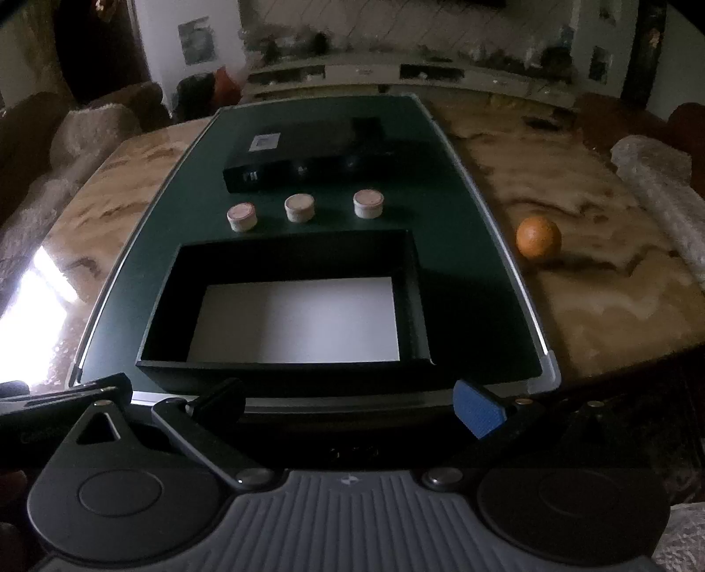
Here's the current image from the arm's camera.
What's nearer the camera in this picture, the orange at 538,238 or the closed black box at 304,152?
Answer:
the orange
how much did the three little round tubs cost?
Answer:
Can't tell from the photo.
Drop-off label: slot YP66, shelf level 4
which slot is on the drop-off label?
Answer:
Slot YP66
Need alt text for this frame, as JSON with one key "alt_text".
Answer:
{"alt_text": "Gripper view of a living room table with a dark green board holding an open black box, three small round containers and a closed black box, with an orange fruit off to the right"}
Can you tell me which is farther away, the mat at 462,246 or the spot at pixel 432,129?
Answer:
the spot at pixel 432,129
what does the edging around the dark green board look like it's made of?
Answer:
It looks like silvery metal, possibly aluminium.
